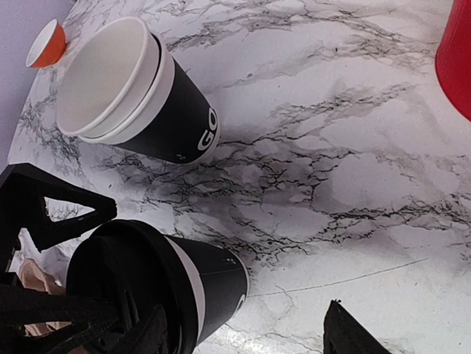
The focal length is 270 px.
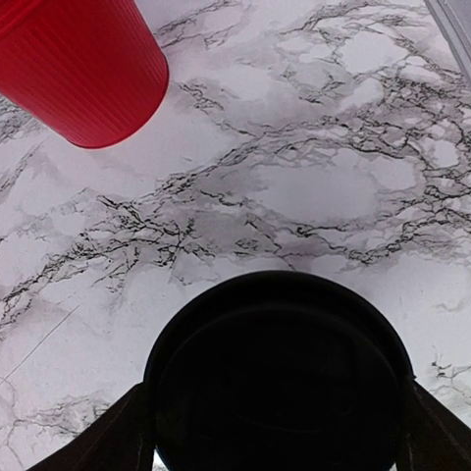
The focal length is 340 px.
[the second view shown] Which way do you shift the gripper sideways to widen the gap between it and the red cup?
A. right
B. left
A
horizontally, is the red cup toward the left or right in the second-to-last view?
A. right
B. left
A
